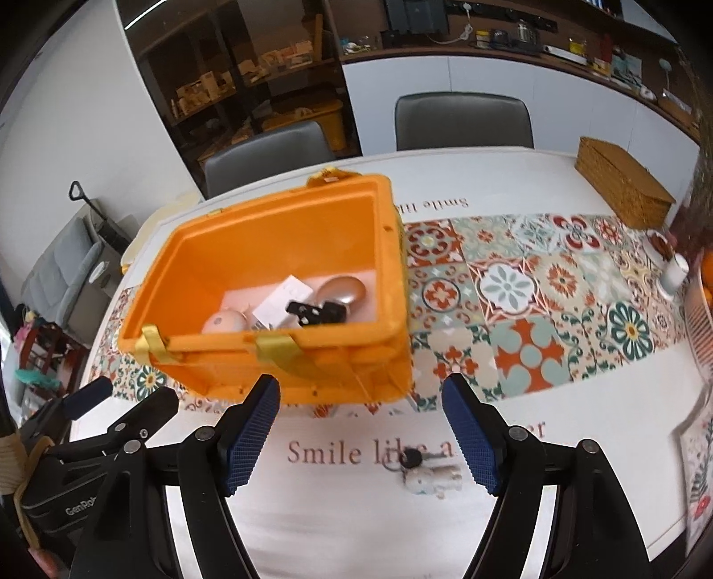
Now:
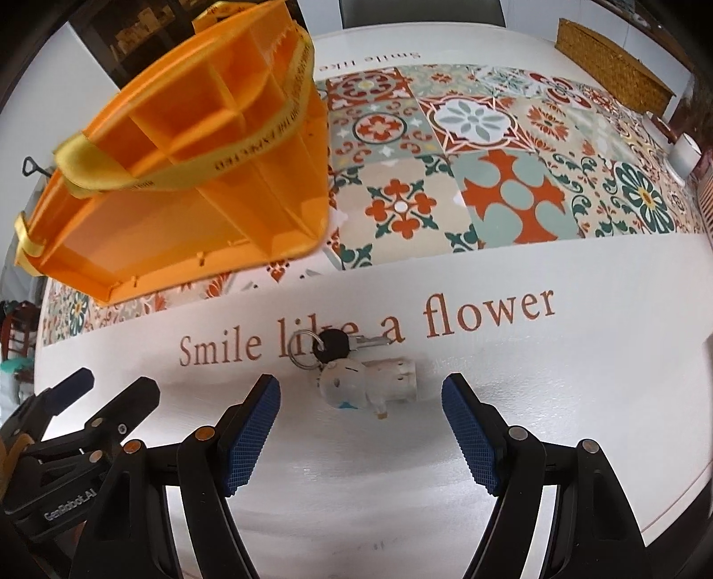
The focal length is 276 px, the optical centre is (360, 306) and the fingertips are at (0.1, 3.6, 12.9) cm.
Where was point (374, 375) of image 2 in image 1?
[437, 476]
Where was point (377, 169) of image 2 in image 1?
[440, 336]
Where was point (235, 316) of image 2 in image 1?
[339, 433]
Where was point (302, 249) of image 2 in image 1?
[394, 397]
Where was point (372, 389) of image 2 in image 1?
[436, 484]
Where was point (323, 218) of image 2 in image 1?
[409, 378]
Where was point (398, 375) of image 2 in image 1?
[451, 476]
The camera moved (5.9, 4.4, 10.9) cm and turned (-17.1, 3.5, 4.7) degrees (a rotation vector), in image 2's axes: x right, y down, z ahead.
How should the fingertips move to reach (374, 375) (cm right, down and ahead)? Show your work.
Same point in image 1: (437, 476)
Lens distortion: too large to triangulate
Estimated depth ≈ 13.4 cm
Right of the camera = (x - centre x) * depth / focal length = (374 - 360) * 13.4 / 276 = 0.7 cm
Down from the camera = (y - centre y) * depth / focal length = (375 - 306) * 13.4 / 276 = 3.4 cm
Offset = (right, down, depth) - fingertips = (0.7, 3.4, 13.4) - (0.1, 3.6, 12.9) = (0.6, -0.2, 0.5) cm
Between the fingers? maybe
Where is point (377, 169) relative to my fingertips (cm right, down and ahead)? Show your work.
Same point in image 1: (440, 336)
Lens distortion: too large to triangulate
Estimated depth ≈ 20.0 cm
Right of the camera ≈ 1.3 cm
Down from the camera ≈ -11.0 cm
Offset = (right, down, depth) - fingertips = (1.3, -11.0, 20.0) - (0.1, 3.6, 12.9) = (1.2, -14.6, 7.1) cm
Between the fingers? no
